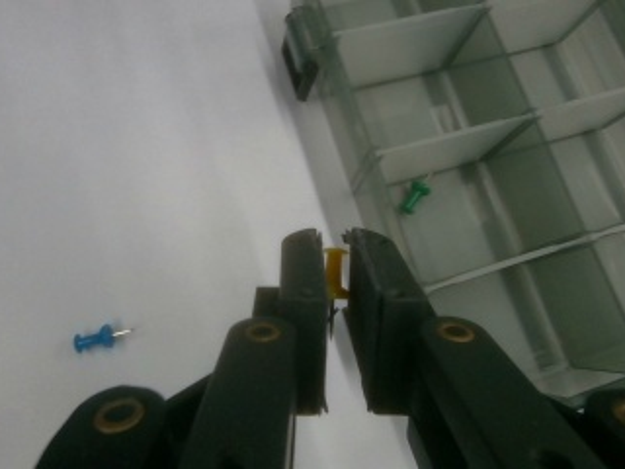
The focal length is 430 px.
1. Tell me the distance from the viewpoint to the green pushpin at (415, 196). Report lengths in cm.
It's roughly 18.2 cm from the lens.
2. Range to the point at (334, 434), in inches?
The point at (334, 434) sits about 6.4 in away.
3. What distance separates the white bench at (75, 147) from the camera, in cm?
Looks like 17.7 cm.
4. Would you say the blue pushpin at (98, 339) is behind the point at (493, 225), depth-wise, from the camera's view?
no
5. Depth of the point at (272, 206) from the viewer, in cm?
I'd estimate 18.1 cm.
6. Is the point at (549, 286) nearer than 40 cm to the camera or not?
yes
